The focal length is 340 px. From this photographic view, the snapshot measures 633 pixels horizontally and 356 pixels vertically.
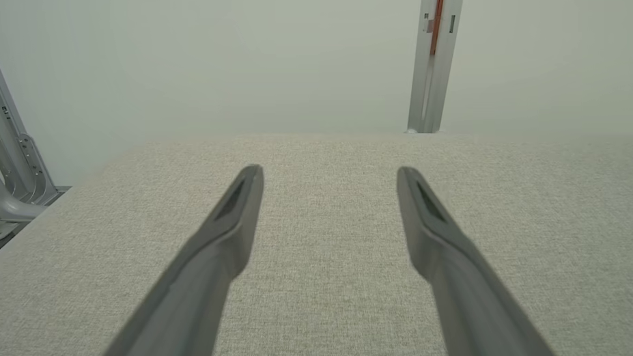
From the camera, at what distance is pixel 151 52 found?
0.73m

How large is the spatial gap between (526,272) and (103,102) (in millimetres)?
910

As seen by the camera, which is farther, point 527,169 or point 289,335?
point 527,169

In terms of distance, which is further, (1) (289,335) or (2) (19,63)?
(2) (19,63)

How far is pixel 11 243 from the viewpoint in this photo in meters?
0.33

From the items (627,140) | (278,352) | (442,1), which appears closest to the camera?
(278,352)

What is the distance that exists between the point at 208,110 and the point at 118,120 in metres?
0.24

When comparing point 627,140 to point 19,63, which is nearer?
point 627,140

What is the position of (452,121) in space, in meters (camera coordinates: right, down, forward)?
(0.326, -0.137, 0.784)

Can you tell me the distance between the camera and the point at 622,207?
318 mm

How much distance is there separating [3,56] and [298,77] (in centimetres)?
70.1

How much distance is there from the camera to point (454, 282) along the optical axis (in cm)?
7.3

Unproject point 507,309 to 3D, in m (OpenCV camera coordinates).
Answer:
(0.036, 0.025, 0.064)

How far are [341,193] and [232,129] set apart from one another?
0.55 metres

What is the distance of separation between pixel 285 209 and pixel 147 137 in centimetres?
66.3

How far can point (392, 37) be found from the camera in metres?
0.70

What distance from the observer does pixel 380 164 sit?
0.40 metres

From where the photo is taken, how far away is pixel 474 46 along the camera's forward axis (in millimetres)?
691

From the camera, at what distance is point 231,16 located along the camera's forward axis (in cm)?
68.9

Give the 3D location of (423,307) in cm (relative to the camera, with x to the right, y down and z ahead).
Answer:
(7.5, 9.1, 23.7)

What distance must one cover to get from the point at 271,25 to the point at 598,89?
2.468 ft

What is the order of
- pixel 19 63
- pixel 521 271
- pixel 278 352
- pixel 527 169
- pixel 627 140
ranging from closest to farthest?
pixel 278 352, pixel 521 271, pixel 527 169, pixel 627 140, pixel 19 63

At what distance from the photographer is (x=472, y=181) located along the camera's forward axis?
0.36 meters
